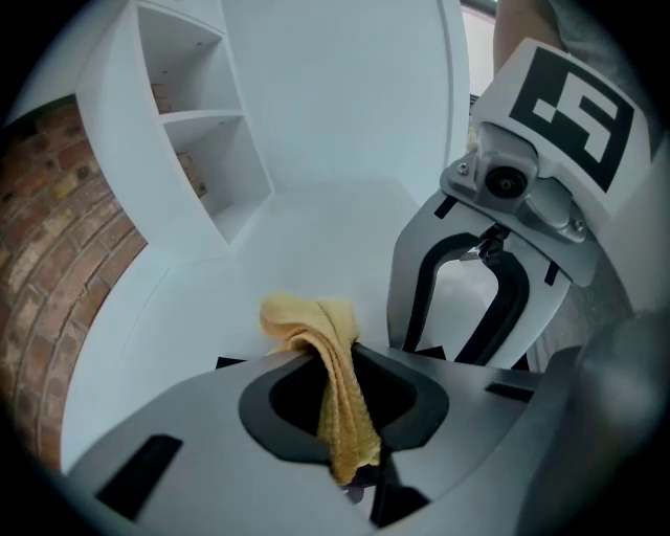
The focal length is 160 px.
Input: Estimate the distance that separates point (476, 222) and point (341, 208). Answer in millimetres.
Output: 272 mm
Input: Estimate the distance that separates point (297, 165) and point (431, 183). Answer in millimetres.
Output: 444 mm
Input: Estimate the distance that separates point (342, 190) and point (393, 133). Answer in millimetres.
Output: 228 mm
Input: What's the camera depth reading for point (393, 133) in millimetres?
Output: 353 mm
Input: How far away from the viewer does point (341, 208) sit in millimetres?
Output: 310 mm
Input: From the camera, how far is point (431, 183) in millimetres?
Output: 463 mm
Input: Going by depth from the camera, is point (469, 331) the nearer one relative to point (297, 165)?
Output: Yes
